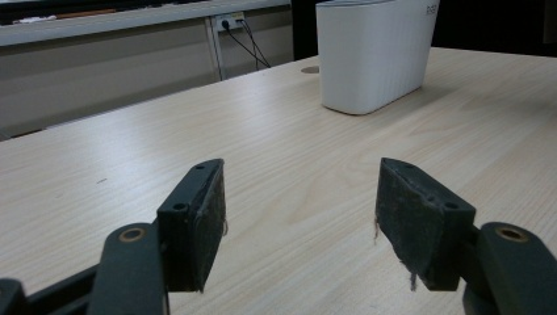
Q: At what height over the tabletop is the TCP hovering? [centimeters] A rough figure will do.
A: approximately 7cm
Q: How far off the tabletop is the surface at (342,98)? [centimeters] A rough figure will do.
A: approximately 2cm
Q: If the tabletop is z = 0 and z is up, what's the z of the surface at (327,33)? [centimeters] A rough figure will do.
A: approximately 9cm
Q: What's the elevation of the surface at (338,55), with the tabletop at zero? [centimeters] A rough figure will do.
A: approximately 6cm
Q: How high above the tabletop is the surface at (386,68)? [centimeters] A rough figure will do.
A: approximately 5cm
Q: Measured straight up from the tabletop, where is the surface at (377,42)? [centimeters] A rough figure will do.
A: approximately 8cm
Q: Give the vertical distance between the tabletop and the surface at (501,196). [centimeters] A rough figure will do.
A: approximately 0cm
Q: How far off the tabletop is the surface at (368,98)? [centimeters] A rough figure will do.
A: approximately 2cm
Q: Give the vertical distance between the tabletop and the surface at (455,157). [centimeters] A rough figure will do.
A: approximately 0cm
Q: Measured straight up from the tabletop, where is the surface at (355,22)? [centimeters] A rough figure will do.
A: approximately 10cm
